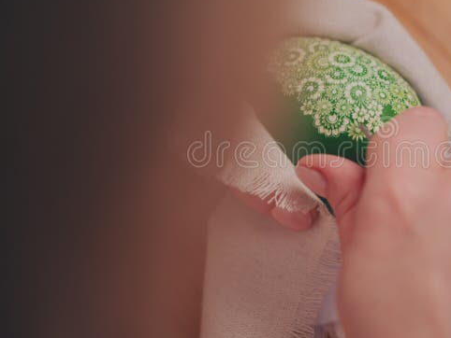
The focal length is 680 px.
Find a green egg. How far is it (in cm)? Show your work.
Position in the image: (332, 97)
Endpoints: (274, 93), (420, 103)
Span in pixels = √((420 - 274)² + (103 - 93)²) = 146 px
Actual span ≈ 5.5 cm
Depth = focal length · actual span / span in pixels = 680 · 5.5 / 146 = 25.6 cm
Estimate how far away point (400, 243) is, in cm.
15.3
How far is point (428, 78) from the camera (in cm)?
29.1
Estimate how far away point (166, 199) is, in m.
0.098
